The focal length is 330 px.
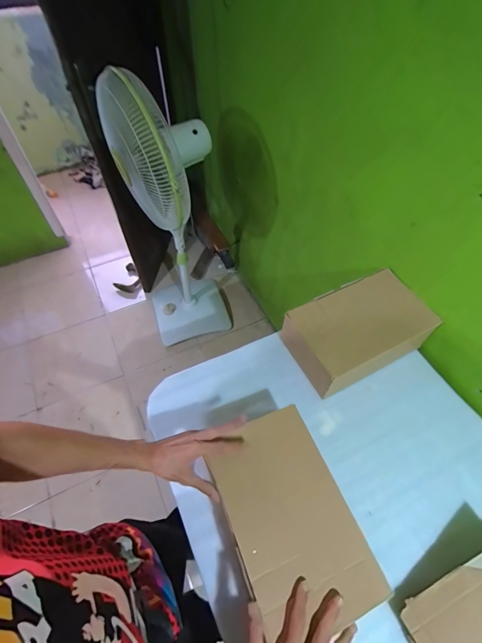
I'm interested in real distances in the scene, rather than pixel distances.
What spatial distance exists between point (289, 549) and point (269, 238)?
1.343 metres

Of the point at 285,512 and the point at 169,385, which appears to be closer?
the point at 285,512

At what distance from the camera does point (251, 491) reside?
0.604 metres

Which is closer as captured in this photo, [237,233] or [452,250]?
[452,250]

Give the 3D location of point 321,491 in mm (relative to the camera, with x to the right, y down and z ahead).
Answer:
(143, 302, 588)

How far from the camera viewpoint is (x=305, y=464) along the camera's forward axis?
615mm

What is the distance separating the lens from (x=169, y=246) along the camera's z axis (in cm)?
233.4

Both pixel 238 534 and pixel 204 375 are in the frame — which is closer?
pixel 238 534

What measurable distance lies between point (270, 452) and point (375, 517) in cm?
24.6

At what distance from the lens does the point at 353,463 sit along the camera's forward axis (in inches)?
27.67

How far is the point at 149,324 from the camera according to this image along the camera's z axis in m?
1.903

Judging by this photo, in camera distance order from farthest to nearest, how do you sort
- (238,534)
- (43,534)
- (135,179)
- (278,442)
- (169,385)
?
(135,179) > (169,385) > (278,442) > (238,534) > (43,534)

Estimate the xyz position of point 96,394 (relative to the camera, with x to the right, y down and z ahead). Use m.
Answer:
(-0.733, 0.367, 1.678)

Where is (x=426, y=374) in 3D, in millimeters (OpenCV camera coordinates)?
(468, 135, 835)

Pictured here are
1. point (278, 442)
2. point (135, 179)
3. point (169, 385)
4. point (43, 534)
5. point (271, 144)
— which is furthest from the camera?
point (271, 144)

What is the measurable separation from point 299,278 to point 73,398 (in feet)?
4.149

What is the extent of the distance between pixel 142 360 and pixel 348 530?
4.694 feet

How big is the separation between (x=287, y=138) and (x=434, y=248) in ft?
2.632

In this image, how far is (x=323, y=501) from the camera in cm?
57.8

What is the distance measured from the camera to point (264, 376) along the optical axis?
818mm

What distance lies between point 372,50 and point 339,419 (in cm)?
100.4

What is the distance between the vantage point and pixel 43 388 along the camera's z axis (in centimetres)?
168.0

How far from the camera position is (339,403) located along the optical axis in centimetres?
78.1
